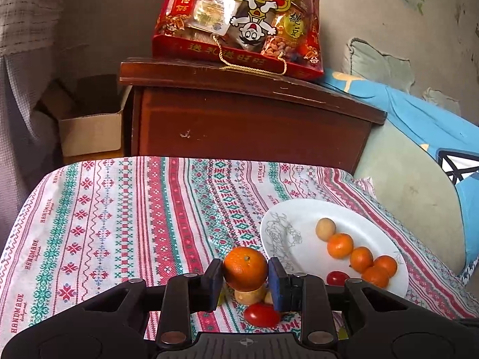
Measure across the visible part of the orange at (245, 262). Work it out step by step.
Real size ≈ 2.8 cm
Edges: (245, 247), (245, 291)
Apparent size = 291 - 247 = 44 px
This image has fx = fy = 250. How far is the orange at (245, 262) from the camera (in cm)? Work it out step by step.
Distance from the camera = focal length · real size / apparent size = 250 · 2.8 / 44 = 15.9 cm
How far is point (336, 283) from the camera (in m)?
0.237
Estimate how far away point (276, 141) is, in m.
0.399
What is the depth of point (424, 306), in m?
0.243
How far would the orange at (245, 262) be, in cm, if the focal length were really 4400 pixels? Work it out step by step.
Distance from the camera = focal length · real size / apparent size = 4400 · 2.8 / 44 = 280.0 cm
